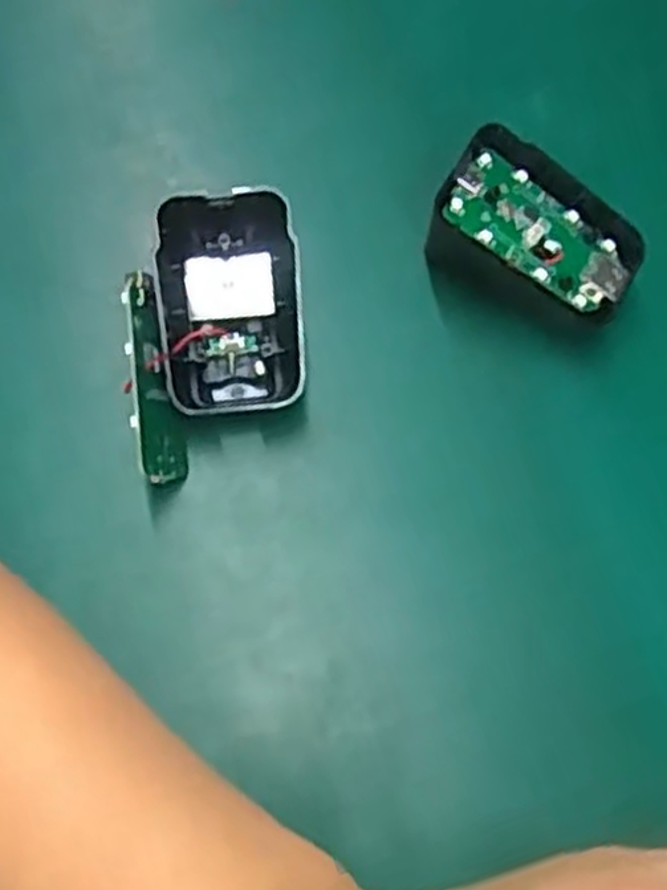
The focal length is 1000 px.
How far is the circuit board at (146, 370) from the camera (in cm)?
30.3
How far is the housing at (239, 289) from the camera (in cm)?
31.6
